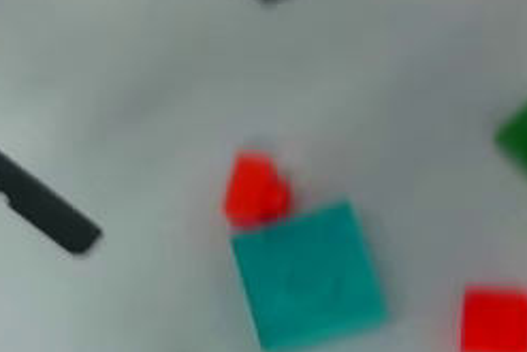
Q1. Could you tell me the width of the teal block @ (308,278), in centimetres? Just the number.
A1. 3.2

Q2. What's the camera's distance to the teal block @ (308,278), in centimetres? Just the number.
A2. 31.9

